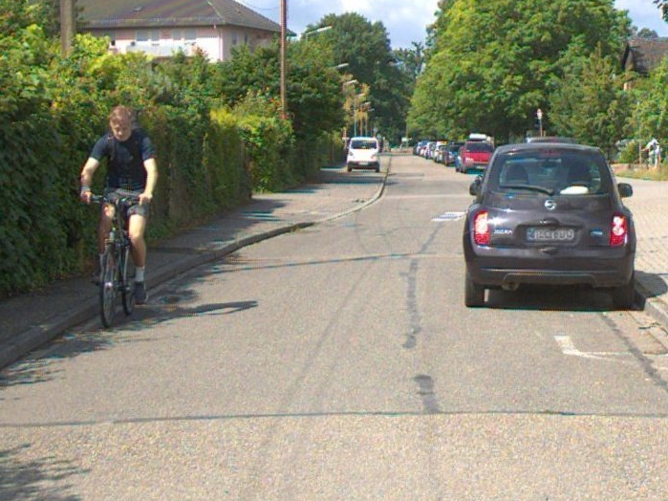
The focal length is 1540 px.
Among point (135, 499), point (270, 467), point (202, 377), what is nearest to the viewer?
point (135, 499)

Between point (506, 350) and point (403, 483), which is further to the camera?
point (506, 350)

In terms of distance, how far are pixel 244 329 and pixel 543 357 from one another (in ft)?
10.3

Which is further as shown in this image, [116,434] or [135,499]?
[116,434]

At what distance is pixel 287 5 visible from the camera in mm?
54766

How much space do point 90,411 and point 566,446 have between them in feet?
9.71

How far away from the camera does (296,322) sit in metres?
13.4

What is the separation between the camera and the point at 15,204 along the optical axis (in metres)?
15.4

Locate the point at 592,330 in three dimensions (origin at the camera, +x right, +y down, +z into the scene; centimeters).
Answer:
(209, 62, 1246)

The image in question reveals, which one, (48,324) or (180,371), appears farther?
(48,324)

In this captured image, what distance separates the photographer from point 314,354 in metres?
11.3

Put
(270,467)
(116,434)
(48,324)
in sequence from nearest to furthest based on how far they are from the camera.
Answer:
(270,467)
(116,434)
(48,324)

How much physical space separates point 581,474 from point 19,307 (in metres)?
8.47

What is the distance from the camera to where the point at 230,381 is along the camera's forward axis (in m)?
10.1

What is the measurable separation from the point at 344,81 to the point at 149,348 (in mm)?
49363

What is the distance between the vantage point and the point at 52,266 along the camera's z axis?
55.8 feet

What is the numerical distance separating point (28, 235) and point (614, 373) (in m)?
7.99

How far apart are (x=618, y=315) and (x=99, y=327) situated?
4.57 m

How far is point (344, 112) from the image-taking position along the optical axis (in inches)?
2491

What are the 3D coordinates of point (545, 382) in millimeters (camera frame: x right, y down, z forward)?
(1322, 790, 9659)

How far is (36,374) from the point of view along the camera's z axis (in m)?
11.0

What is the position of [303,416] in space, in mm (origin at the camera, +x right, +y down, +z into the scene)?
(-164, 860, 8559)

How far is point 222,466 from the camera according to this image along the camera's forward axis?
291 inches
